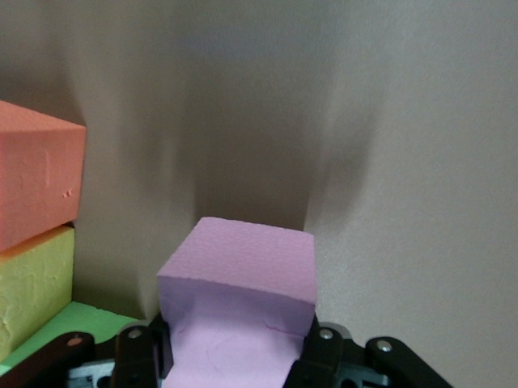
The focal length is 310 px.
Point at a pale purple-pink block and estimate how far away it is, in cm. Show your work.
Position in the image: (238, 283)
Edges: (160, 302), (315, 302)
Size in the image = 315 - 160 = 155 px
True size ~ 5.7 cm
Depth = focal length * true size / size in the image = 310 * 5.7 / 155 = 11.4 cm
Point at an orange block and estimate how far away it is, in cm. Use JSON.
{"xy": [42, 145], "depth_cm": 16.3}
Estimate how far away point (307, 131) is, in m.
0.176
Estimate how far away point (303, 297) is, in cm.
10.8
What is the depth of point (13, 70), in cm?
19.0
